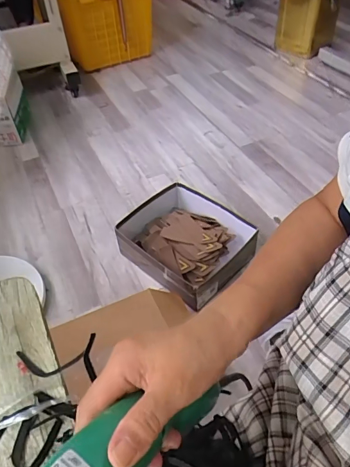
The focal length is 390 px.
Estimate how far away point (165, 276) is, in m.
1.075
